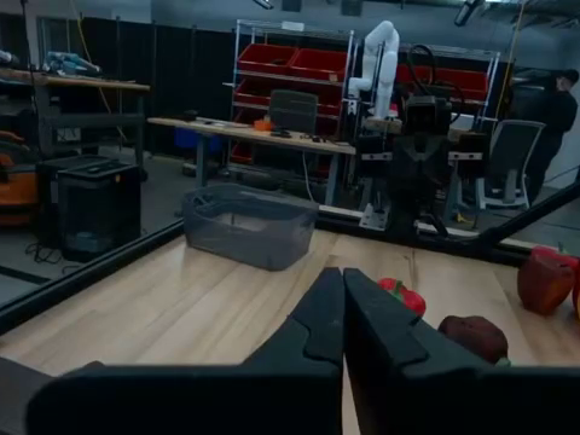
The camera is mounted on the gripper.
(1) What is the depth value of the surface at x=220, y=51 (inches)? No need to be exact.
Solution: 144in.
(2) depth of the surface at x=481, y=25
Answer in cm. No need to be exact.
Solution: 376cm.
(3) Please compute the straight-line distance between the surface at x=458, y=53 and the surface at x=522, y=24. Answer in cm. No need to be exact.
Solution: 70cm.
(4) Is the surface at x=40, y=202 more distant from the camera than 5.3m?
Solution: No.
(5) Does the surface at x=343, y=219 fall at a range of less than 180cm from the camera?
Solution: Yes.
